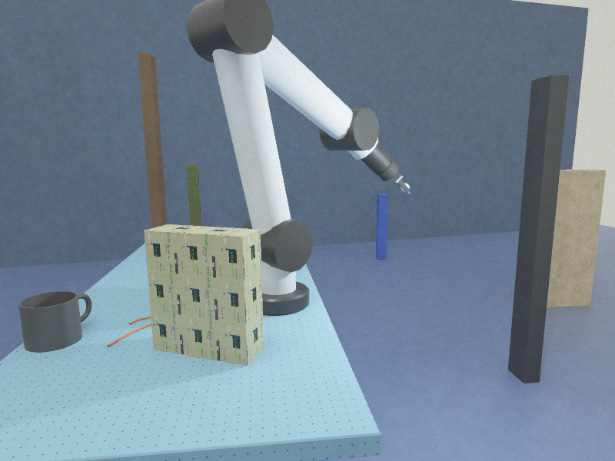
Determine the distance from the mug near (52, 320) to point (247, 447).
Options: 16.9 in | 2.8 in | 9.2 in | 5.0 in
16.9 in

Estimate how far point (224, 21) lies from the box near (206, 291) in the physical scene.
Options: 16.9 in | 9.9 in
16.9 in

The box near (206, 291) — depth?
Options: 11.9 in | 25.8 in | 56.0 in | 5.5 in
25.8 in

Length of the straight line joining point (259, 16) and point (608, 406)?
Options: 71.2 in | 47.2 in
71.2 in

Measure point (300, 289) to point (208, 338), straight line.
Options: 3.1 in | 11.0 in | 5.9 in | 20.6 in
11.0 in

